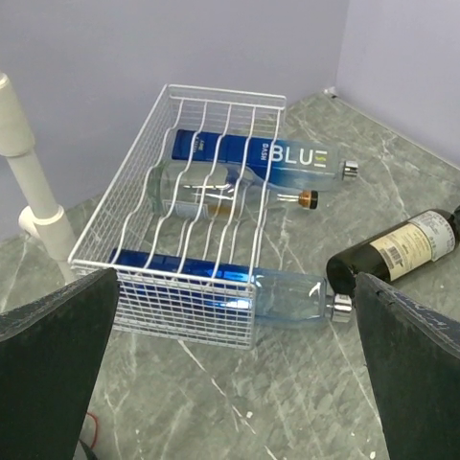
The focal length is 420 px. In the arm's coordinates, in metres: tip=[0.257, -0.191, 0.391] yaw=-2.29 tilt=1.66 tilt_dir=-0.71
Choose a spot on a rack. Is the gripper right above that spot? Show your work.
Rack: pixel (167, 309)
Going straight down, the gripper lands: below the image
Error right in the image ≈ -0.089 m
Error up in the image ≈ 0.181 m
Image right, in the arm's axes = (cos(yaw), sin(yaw)) = (cos(-2.29), sin(-2.29)) = (-0.659, -0.752)
Image up, in the arm's axes = (-sin(yaw), cos(yaw)) = (0.752, -0.659)
Move = error right × image right + error up × image up = -0.089 × (-0.659, -0.752) + 0.181 × (0.752, -0.659) = (0.195, -0.052) m
New position = tip + move = (0.257, -0.191) + (0.195, -0.052) = (0.452, -0.243) m
Length of the move = √(0.195² + (-0.052)²) = 0.202 m
Lined up (within 0.02 m)? 0.202 ≥ 0.02, so no
